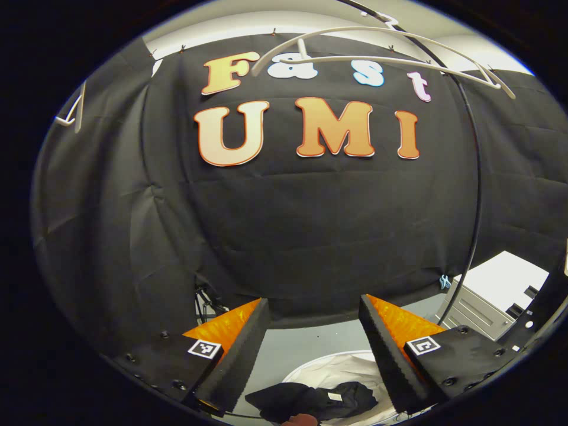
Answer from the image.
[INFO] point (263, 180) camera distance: 749 millimeters.
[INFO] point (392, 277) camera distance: 930 millimeters.
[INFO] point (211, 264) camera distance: 896 millimeters.
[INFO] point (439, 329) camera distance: 54 millimeters.
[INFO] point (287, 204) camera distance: 785 millimeters.
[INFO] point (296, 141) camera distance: 695 millimeters.
